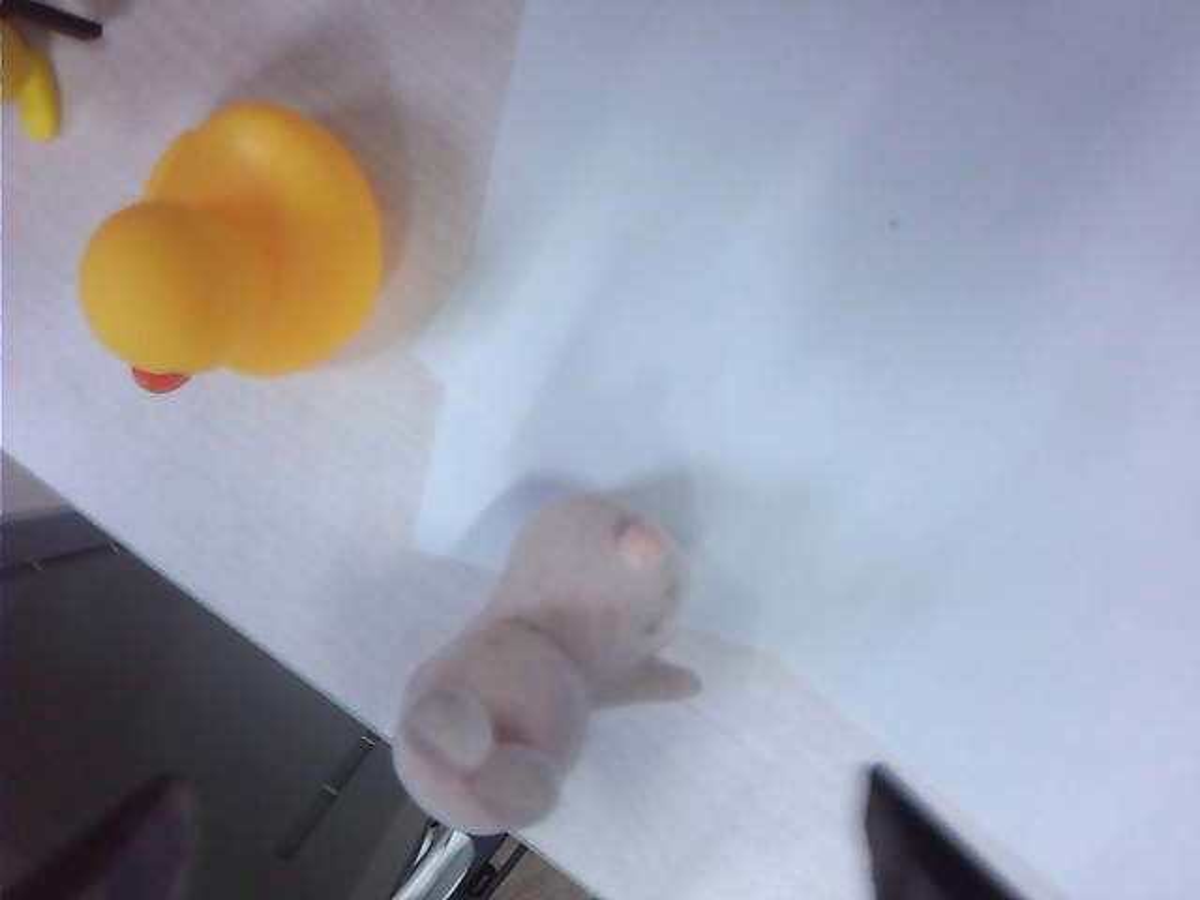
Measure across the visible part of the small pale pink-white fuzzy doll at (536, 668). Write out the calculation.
Actual span: about 5.6 cm
Edges: (402, 777), (676, 555)
Apparent span = sqrt((676 - 402)^2 + (777 - 555)^2) = 353 px
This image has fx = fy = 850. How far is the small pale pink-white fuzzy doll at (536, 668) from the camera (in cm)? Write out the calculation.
Distance from the camera = focal length * actual span / apparent span = 850 * 5.6 / 353 = 13.5 cm
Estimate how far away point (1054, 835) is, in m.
0.17
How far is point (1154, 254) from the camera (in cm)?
14.8
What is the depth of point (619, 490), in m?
0.17
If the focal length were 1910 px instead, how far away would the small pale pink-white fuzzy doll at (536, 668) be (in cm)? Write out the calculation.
Distance from the camera = focal length * actual span / apparent span = 1910 * 5.6 / 353 = 30.3 cm
